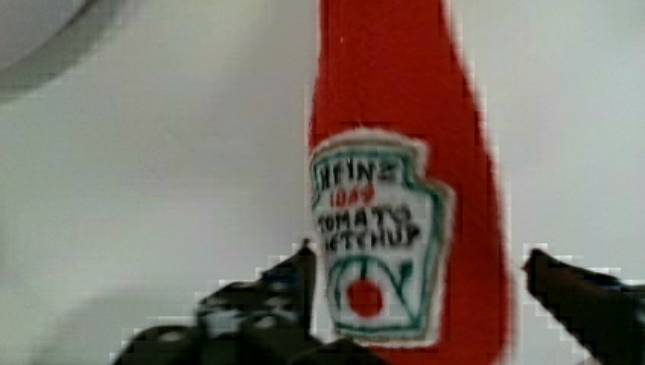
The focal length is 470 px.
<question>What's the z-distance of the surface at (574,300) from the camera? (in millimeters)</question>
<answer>Roughly 138 mm from the viewpoint.</answer>
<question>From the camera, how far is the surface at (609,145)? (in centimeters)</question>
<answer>Roughly 22.5 cm from the viewpoint.</answer>
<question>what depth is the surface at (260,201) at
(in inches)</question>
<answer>It's about 9.1 in away.</answer>
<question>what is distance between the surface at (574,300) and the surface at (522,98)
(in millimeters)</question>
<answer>Around 120 mm.</answer>
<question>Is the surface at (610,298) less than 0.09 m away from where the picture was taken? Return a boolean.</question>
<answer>False</answer>
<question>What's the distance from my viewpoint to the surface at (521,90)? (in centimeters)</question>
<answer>Close to 22.9 cm.</answer>
